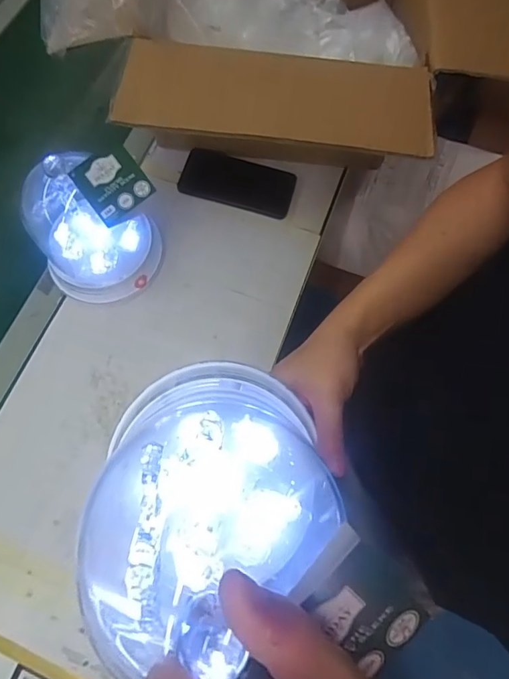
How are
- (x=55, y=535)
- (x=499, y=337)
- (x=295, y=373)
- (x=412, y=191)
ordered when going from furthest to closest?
(x=412, y=191) > (x=55, y=535) > (x=499, y=337) > (x=295, y=373)

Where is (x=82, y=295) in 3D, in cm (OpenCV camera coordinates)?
(-22.8, -6.1, 60.9)

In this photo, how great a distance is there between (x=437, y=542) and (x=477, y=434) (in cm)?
10.1

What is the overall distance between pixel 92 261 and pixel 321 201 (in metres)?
0.339

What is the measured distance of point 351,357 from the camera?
0.376 metres

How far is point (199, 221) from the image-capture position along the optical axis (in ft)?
2.189

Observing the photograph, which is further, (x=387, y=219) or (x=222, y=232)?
(x=387, y=219)

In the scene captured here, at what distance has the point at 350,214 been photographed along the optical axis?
0.985m

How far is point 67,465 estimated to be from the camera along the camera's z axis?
1.881ft

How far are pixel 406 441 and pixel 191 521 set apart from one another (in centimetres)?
24.7

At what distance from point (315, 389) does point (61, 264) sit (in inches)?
15.11

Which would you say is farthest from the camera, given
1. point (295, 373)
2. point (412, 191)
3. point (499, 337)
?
point (412, 191)

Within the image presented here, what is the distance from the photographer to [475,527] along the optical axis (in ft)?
1.420

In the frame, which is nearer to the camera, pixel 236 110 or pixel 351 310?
pixel 351 310

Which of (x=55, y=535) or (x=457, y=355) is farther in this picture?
(x=55, y=535)

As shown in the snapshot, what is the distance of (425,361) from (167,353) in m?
0.324

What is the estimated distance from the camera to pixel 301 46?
1.909 ft

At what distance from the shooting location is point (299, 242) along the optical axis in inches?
26.35

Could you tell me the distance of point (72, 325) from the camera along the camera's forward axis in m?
0.607

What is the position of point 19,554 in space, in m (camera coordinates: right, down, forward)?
(-0.264, 0.237, 0.554)

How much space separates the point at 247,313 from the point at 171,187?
22.8cm

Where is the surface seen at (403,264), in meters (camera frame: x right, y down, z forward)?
(0.128, -0.066, 0.396)

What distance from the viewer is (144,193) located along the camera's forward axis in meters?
0.461
